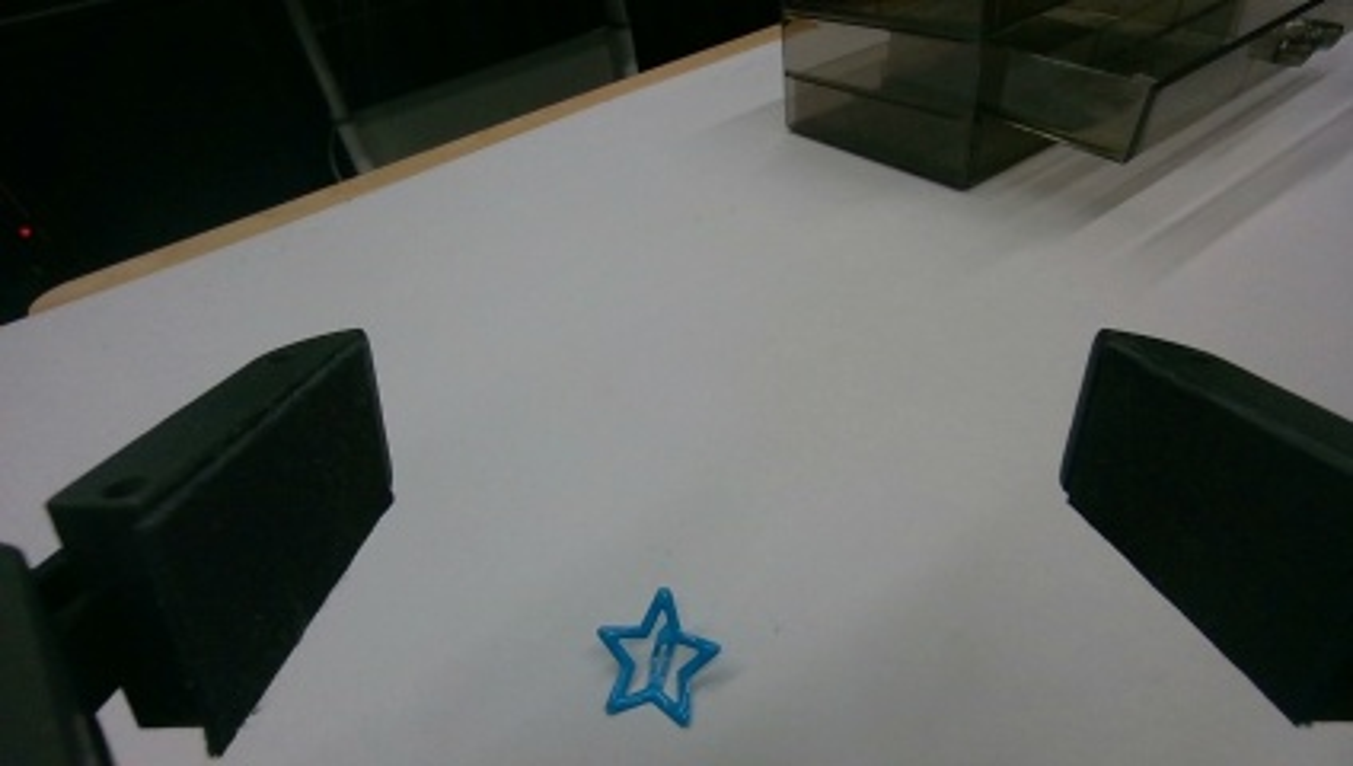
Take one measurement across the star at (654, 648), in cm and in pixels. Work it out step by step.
Actual size ≈ 2.7 cm
Opposite edges: (631, 707), (673, 604)
Apparent size = √((673 − 631)² + (707 − 604)²) = 111 px
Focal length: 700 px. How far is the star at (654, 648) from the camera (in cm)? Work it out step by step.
Distance = focal length × actual size / apparent size = 700 × 2.7 / 111 = 17.0 cm
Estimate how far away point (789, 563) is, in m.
0.195
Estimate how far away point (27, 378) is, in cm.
34.8
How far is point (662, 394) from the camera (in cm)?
26.1
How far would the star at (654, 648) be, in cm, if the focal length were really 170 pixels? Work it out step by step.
Distance = focal length × actual size / apparent size = 170 × 2.7 / 111 = 4.1 cm
